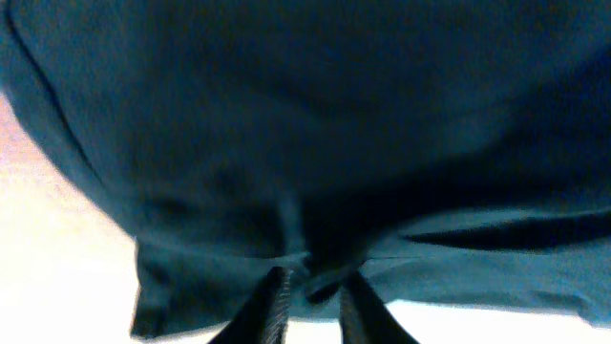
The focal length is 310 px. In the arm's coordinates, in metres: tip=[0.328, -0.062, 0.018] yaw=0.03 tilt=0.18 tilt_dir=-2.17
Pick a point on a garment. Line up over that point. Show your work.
Garment: pixel (331, 139)
Spot straight below the gripper: (312, 228)
Error right in the image ≈ 0.005 m
Error up in the image ≈ 0.035 m
Image right, in the arm's axes = (cos(yaw), sin(yaw)) = (cos(0.03), sin(0.03)) = (1.000, 0.030)
Image up, in the arm's axes = (-sin(yaw), cos(yaw)) = (-0.030, 1.000)
Move = error right · image right + error up · image up = 0.005 · (1.000, 0.030) + 0.035 · (-0.030, 1.000) = (0.004, 0.035) m
Target = tip + move = (0.328, -0.062) + (0.004, 0.035) = (0.332, -0.027) m
Length of the move = √(0.004² + 0.035²) = 0.035 m
Already lined up (within 0.02 m)? 0.035 ≥ 0.02, so no
